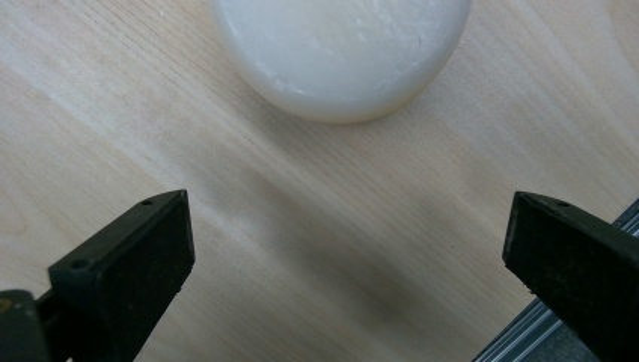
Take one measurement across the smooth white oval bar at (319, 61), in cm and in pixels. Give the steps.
Real span ≈ 5.0 cm
Endpoints: (234, 61), (445, 61)
Span in the image = 445 − 234 = 211 px
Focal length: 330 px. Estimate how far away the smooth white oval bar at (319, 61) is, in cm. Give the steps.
Distance from the camera = focal length × real span ÷ span in the image = 330 × 5.0 ÷ 211 = 7.8 cm
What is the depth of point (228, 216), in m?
0.12
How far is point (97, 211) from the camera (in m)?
0.12
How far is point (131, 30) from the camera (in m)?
0.11
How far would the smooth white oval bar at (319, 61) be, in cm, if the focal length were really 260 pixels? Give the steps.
Distance from the camera = focal length × real span ÷ span in the image = 260 × 5.0 ÷ 211 = 6.2 cm
